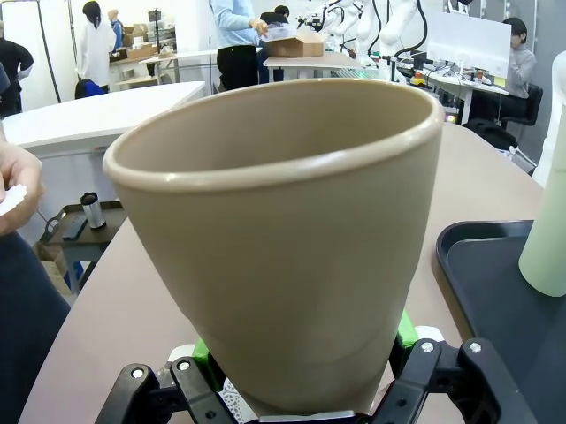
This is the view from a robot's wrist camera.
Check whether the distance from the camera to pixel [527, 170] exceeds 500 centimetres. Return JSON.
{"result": false}

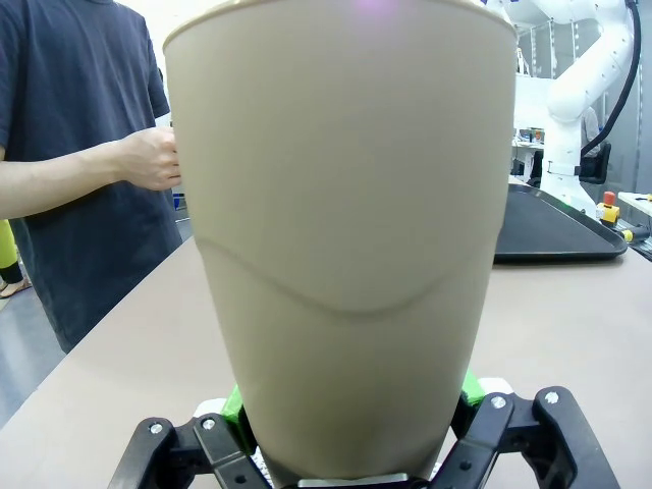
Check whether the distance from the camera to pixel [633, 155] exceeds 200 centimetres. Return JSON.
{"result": true}

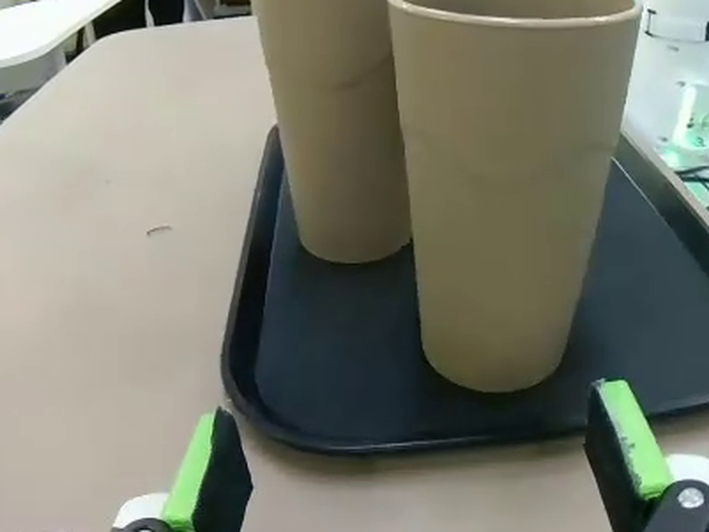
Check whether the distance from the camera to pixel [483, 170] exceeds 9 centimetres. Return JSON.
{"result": true}

